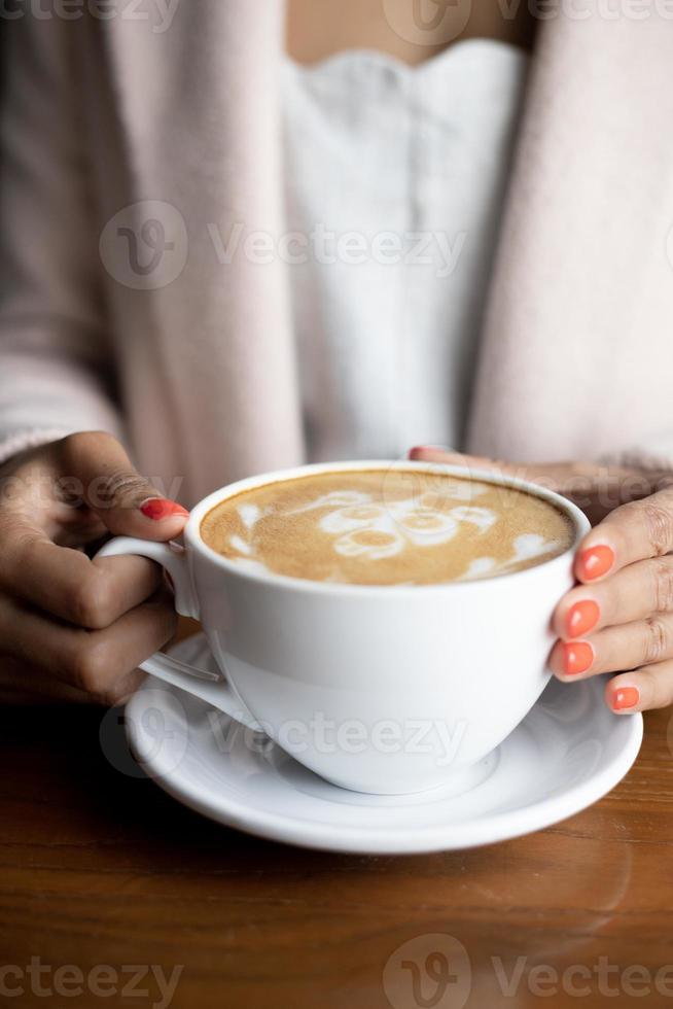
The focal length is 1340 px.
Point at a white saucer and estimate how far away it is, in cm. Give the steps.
Pixel: (381, 824)
Endpoints: (142, 766), (620, 778)
Apparent span = sqrt((620 - 142)^2 + (778 - 766)^2) = 478 px
Real span ≈ 14.3 cm
Distance from the camera = focal length * real span / apparent span = 1340 * 14.3 / 478 = 40.1 cm
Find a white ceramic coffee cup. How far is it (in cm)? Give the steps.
Pixel: (366, 655)
Endpoints: (103, 552), (547, 675)
Apparent span = sqrt((547 - 103)^2 + (675 - 552)^2) = 461 px
Real span ≈ 13.1 cm
Distance from the camera = focal length * real span / apparent span = 1340 * 13.1 / 461 = 38.1 cm
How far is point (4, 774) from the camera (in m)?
0.426
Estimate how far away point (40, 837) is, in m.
0.396
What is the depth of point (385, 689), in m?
0.375
